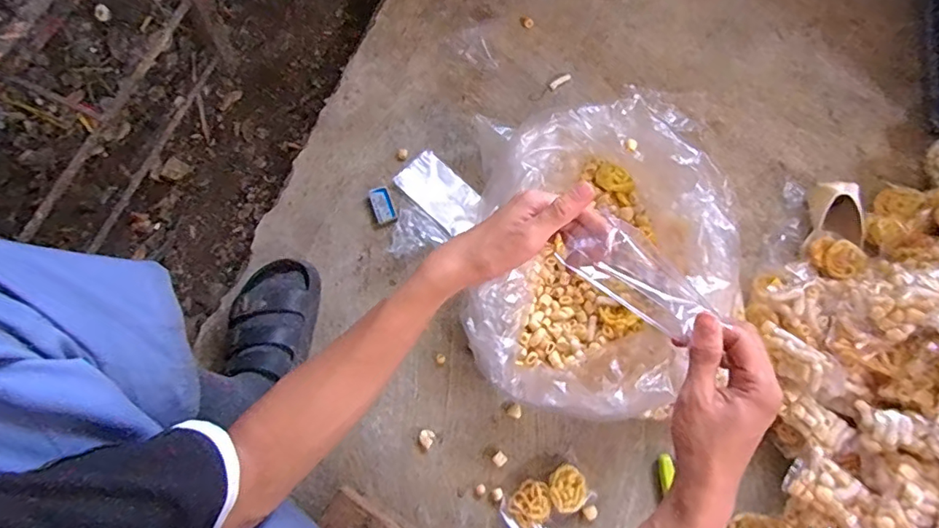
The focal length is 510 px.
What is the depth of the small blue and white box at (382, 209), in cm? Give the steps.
Edge pixels: (375, 188), (388, 224)
Actual size ≈ 5.7 cm
Size in the image = √((388 - 375)² + (224 - 188)²) = 38 px
Distance = focal length × actual size / size in the image = 510 × 5.7 / 38 = 76.5 cm
